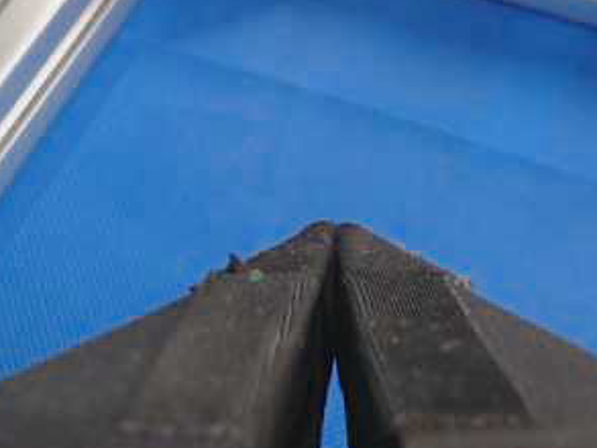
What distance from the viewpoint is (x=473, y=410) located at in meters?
0.081

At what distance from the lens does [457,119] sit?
303 millimetres

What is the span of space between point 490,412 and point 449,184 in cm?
21.0

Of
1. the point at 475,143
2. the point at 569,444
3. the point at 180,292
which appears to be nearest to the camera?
the point at 569,444

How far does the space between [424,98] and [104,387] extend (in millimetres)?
229

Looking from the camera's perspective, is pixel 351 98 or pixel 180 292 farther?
pixel 351 98

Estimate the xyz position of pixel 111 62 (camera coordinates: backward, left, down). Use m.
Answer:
(-0.311, 0.045, -0.039)

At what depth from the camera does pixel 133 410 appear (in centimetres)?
8.0

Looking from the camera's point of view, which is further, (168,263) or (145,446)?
(168,263)

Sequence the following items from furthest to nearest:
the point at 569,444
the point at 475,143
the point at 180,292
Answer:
the point at 475,143
the point at 180,292
the point at 569,444

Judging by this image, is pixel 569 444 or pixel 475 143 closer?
pixel 569 444

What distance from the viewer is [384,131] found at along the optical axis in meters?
0.299

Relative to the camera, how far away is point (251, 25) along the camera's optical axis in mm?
321

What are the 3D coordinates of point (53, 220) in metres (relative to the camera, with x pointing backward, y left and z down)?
(-0.280, 0.053, -0.001)

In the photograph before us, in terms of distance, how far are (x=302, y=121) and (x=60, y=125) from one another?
56mm

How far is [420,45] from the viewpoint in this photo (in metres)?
0.318

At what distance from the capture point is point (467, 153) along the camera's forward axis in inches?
11.65

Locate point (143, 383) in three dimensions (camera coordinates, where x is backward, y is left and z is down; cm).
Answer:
(-8.6, 1.0, 1.1)

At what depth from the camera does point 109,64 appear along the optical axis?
311 mm

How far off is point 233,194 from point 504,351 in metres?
0.194

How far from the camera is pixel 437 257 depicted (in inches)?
10.91

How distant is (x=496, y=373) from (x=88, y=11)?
234 mm

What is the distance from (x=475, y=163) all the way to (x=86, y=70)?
0.309 ft
